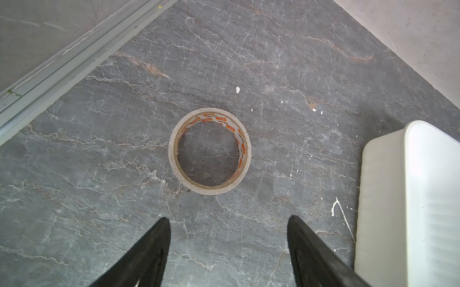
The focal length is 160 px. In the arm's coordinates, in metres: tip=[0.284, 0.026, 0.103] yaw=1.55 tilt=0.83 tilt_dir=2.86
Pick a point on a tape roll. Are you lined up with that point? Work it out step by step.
Tape roll: at (209, 115)
Where the gripper would land if lowered vertically: (207, 214)
Error right in the image ≈ -0.003 m
Error up in the image ≈ 0.105 m
Image right, in the arm's axes = (cos(yaw), sin(yaw)) = (cos(1.55), sin(1.55)) = (0.021, 1.000)
Image up, in the arm's axes = (-sin(yaw), cos(yaw)) = (-1.000, 0.021)
Move = error right × image right + error up × image up = -0.003 × (0.021, 1.000) + 0.105 × (-1.000, 0.021) = (-0.105, -0.001) m
Goal = tip + move = (0.284, 0.026) + (-0.105, -0.001) = (0.179, 0.025) m
Length of the move = √((-0.105)² + (-0.001)²) = 0.105 m
Lined up (within 0.02 m)? 0.105 ≥ 0.02, so no
